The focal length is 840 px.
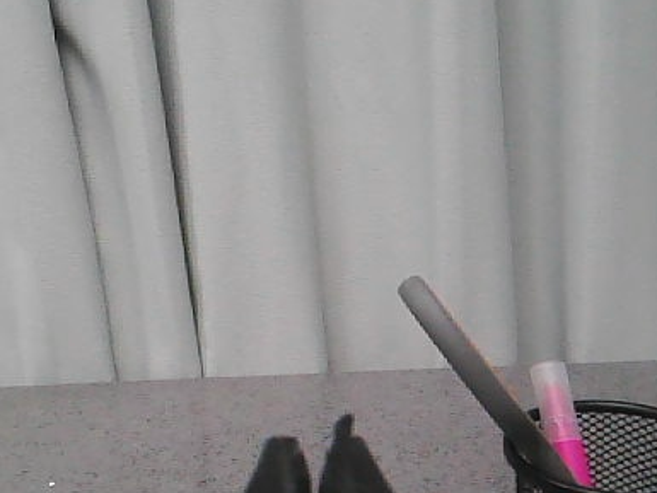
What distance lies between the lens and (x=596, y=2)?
0.64 meters

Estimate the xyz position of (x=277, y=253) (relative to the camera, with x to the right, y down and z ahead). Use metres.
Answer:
(-0.041, 0.006, 0.676)

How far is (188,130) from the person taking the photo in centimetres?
65.0

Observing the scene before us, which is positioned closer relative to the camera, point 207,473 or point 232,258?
point 207,473

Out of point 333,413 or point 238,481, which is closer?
point 238,481

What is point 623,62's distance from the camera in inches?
25.83

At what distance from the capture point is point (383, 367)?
2.389 feet

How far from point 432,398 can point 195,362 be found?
7.92 inches

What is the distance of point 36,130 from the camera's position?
653 mm

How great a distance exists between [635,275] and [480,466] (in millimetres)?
251

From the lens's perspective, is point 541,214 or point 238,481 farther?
point 541,214

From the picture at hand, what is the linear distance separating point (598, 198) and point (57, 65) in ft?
1.43

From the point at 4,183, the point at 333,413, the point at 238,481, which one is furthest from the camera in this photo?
the point at 4,183

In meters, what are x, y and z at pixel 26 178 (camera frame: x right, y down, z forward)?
(-0.238, -0.054, 0.662)

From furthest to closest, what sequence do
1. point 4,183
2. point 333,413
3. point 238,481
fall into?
point 4,183 > point 333,413 > point 238,481

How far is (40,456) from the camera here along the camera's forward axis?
0.57 metres

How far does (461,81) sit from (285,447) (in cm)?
56.6

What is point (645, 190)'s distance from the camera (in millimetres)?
682

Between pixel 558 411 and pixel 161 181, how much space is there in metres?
0.40

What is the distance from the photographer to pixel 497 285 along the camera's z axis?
0.69 meters

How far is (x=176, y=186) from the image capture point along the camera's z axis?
675 millimetres

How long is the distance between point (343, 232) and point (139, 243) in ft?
0.56

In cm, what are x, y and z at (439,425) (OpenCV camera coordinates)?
(7.8, 12.6, 59.2)
